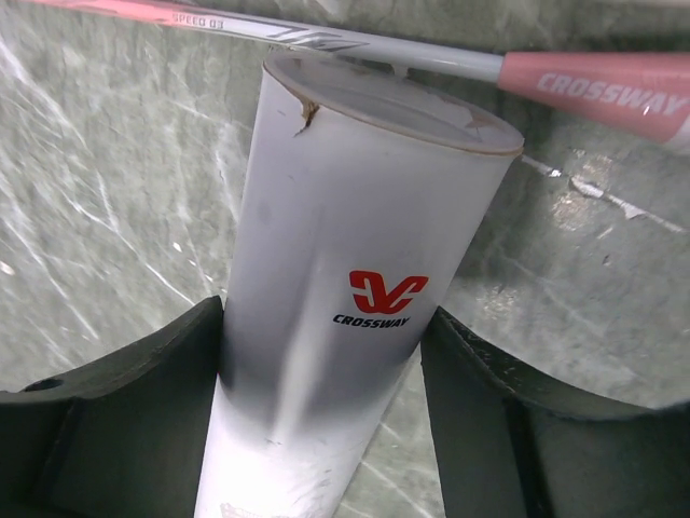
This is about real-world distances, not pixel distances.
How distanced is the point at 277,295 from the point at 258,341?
0.017 metres

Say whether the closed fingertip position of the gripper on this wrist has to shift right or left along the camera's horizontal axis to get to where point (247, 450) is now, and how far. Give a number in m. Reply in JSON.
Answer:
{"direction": "left", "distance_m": 0.024}

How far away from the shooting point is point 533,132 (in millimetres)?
129

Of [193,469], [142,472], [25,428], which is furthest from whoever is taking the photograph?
[193,469]

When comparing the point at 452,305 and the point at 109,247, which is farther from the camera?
the point at 109,247

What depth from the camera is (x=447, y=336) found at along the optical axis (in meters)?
0.115

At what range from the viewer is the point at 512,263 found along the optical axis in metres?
0.150

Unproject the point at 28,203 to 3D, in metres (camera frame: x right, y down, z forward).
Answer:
(-0.165, -0.030, 0.218)

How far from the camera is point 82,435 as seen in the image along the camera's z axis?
0.065 meters

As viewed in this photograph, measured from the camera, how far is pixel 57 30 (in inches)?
6.59

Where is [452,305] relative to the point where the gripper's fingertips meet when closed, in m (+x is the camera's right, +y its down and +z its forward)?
(0.048, 0.000, 0.016)

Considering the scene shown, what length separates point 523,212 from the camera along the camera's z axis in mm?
141

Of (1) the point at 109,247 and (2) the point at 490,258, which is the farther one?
(1) the point at 109,247

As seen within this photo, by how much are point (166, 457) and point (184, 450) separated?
0.038 ft

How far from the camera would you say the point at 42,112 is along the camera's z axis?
0.618 ft

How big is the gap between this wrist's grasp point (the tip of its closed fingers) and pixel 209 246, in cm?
7.3

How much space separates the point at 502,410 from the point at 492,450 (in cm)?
1.1

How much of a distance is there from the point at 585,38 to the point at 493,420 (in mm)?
105

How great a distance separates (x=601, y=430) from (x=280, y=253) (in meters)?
0.071

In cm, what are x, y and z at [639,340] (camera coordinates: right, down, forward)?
(10.4, 2.8, 14.7)

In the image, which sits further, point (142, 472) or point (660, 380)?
point (660, 380)

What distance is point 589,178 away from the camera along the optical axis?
0.130 meters

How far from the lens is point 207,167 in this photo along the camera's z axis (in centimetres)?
17.3

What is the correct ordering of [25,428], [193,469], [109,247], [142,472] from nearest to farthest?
[25,428] < [142,472] < [193,469] < [109,247]

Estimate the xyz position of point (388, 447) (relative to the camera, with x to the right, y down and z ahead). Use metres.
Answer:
(0.023, 0.093, 0.211)

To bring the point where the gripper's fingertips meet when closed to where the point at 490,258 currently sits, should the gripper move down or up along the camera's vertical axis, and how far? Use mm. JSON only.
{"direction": "up", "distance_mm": 19}

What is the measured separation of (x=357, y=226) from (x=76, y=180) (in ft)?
0.571
